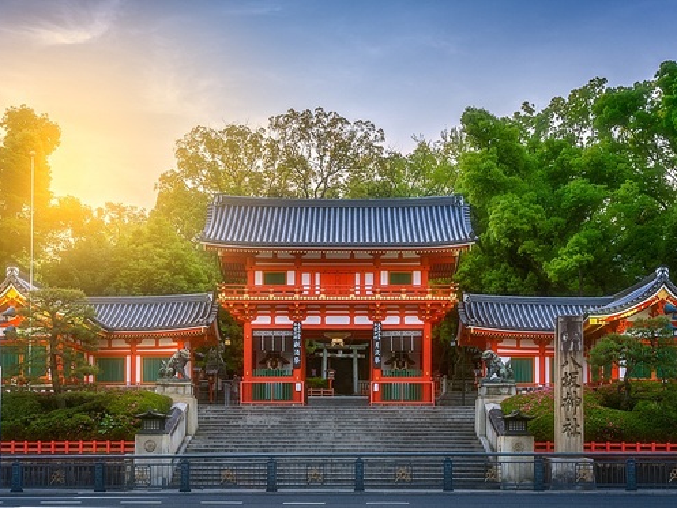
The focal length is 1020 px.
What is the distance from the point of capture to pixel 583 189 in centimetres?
5234

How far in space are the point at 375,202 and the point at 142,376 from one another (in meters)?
13.3

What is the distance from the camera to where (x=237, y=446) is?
34346 millimetres

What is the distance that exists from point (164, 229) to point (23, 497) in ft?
105

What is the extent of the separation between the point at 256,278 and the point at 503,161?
1707 centimetres

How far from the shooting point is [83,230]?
61917 millimetres

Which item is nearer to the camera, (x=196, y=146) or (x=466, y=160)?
(x=466, y=160)

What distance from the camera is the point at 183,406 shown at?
116ft

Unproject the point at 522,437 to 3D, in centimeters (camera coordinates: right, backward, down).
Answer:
(538, -2998, 538)

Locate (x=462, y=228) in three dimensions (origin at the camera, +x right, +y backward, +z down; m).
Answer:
(5.47, -45.18, -1.14)

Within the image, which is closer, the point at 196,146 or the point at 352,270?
the point at 352,270

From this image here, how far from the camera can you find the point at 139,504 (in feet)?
78.9

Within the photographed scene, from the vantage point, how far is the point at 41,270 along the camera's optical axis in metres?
57.2

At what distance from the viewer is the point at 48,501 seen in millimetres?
24833

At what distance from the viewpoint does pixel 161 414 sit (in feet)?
101

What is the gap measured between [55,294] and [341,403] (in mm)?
13579

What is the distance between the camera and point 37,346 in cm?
3854

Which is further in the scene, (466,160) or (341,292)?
(466,160)

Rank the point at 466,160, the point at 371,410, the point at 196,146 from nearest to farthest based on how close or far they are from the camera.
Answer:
1. the point at 371,410
2. the point at 466,160
3. the point at 196,146

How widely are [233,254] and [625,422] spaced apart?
63.2ft

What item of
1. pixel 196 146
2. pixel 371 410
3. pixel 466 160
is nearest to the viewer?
pixel 371 410

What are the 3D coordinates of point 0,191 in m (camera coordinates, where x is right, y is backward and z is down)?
(-17.77, -53.89, -3.30)

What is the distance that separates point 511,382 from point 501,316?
31.1 feet
